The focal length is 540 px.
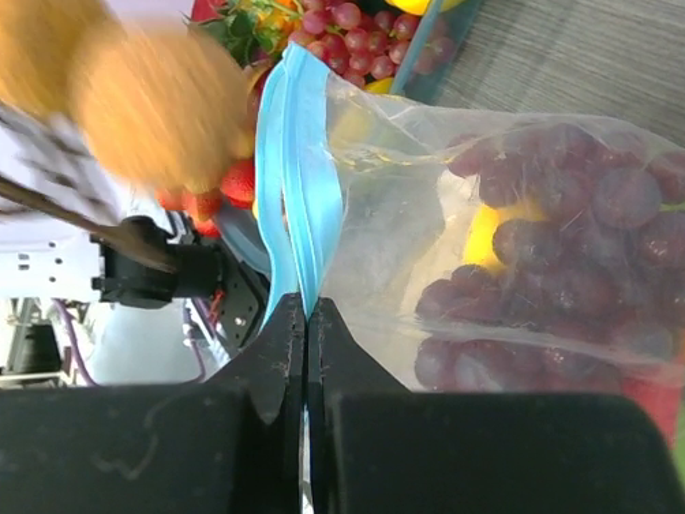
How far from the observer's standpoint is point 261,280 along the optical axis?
0.567 metres

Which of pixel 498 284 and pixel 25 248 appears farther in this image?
pixel 25 248

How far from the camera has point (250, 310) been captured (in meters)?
0.575

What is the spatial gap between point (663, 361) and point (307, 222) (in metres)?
0.216

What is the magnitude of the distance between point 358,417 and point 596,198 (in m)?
0.275

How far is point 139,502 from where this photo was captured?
0.101 feet

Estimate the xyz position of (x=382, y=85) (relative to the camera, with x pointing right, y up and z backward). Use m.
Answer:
(0.031, 0.132, -0.409)

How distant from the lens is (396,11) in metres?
0.404

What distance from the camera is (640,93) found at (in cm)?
30.7

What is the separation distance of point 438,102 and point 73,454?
0.410 m

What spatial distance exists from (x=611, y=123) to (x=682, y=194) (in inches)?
2.53

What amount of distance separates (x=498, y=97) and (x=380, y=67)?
9.4 cm

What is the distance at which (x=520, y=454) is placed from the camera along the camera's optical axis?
3.3 cm

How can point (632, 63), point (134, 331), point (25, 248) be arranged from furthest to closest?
point (134, 331) > point (25, 248) > point (632, 63)

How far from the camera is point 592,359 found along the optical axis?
10.28 inches

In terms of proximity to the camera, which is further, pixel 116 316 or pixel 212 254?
pixel 116 316

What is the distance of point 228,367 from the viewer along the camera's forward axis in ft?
0.300

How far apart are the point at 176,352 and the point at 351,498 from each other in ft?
2.371

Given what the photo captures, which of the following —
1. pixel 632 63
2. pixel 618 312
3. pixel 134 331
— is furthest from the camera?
pixel 134 331

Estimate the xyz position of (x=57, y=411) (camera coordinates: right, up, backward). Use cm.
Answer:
(-1.8, -1.0, -3.4)

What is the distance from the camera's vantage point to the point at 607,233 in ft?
0.886

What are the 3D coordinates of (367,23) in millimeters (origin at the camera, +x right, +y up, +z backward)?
(19, 176, -398)
